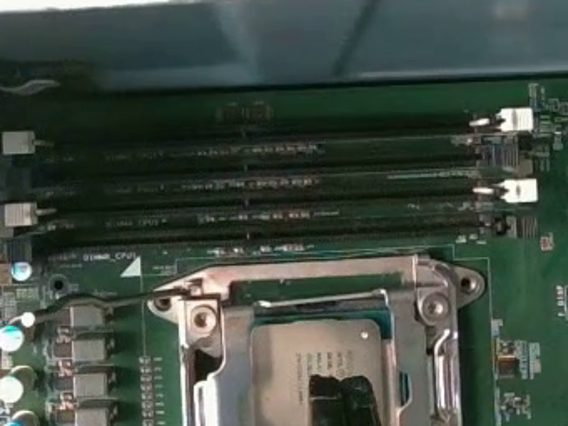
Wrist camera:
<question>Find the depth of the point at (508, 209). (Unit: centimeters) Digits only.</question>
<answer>20</answer>
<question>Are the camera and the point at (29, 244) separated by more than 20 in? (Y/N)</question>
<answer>N</answer>
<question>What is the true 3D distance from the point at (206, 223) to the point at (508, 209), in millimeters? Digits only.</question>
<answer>91</answer>
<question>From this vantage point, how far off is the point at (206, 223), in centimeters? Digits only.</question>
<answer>20</answer>
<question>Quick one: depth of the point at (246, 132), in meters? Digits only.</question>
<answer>0.20</answer>
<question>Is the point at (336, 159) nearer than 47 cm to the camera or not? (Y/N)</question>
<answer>Y</answer>
